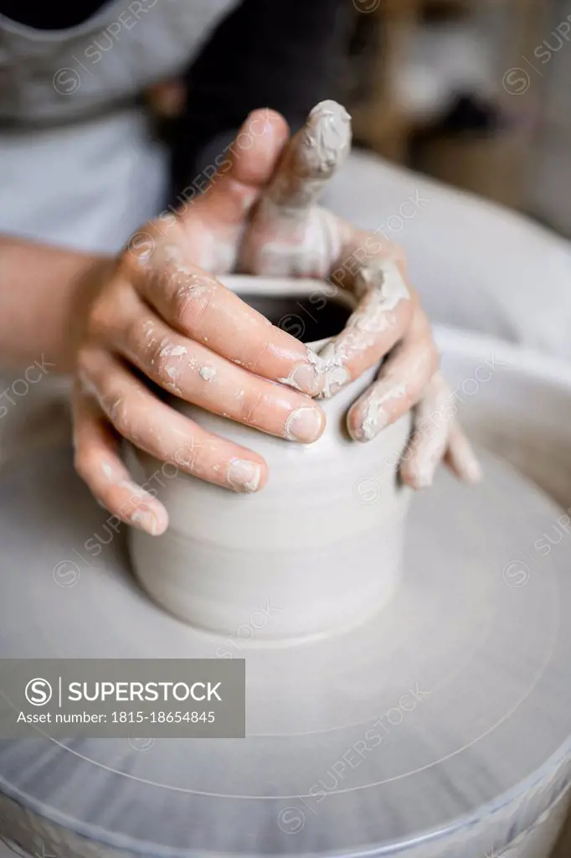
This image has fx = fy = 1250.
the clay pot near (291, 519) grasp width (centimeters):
10.2
